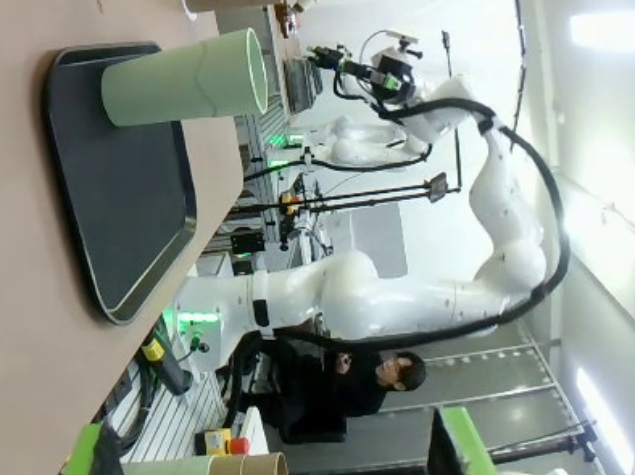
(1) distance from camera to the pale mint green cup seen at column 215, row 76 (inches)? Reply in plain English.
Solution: Looking through the camera, the pale mint green cup seen at column 215, row 76 is about 21.1 inches away.
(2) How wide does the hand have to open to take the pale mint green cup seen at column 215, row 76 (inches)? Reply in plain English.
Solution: Edge to edge, the pale mint green cup seen at column 215, row 76 spans 2.8 inches.
